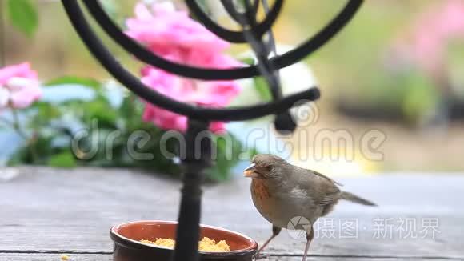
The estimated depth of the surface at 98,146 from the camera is 1.5 m.
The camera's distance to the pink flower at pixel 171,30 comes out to 1.3 m.
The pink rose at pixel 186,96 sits 1.3 m from the camera.
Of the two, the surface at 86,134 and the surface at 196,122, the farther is the surface at 86,134.
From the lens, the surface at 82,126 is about 1.6 m away.
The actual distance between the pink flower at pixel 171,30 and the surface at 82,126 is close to 0.3 m.
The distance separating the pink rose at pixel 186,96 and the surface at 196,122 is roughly 0.4 m.
